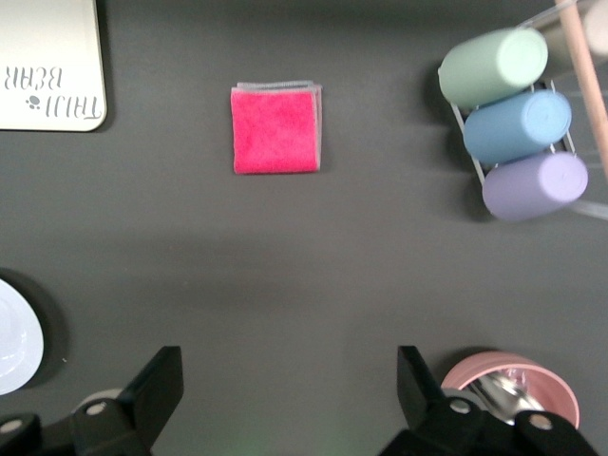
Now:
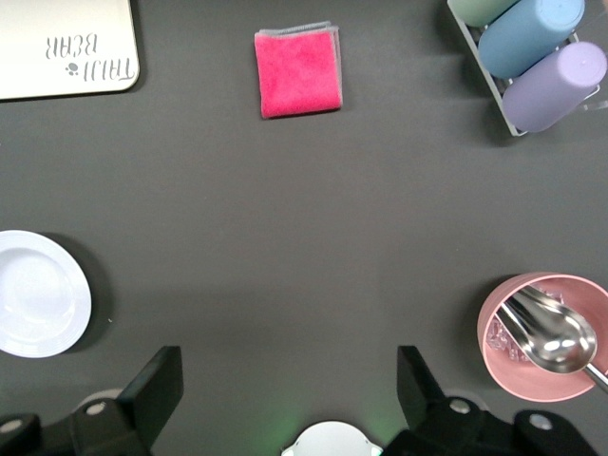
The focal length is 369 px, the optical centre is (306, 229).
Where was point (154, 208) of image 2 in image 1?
[116, 253]
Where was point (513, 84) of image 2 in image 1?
[497, 169]
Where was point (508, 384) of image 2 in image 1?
out of view
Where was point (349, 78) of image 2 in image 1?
[329, 140]
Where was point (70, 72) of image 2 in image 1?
[31, 105]
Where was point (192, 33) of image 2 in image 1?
[165, 77]
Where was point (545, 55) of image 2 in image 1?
[530, 155]
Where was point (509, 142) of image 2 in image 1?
[488, 219]
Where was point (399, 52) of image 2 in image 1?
[383, 118]
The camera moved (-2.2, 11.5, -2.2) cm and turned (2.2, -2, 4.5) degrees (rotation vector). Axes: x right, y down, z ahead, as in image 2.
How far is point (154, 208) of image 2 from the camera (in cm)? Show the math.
Same point in image 1: (116, 253)
Lens distortion: small
Corrected for the turn = (116, 253) rotated by (-2.2, 2, -4.5) degrees = (134, 281)
Disparity in y = 281 - 208 = 73 px
Pixels from centre = 281 - 229 = 52 px
Depth = (focal length · move down - pixels from centre · move ahead) / disparity = (369 · 11.5 - 52 · (-2.2)) / 73 = (4243.5 - (-114.4)) / 73 = 4357.9 / 73 = 59.7 cm
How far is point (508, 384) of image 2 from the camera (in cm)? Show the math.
Same point in image 1: out of view, so can't triangulate
Depth by eye ≈ 54.2 cm
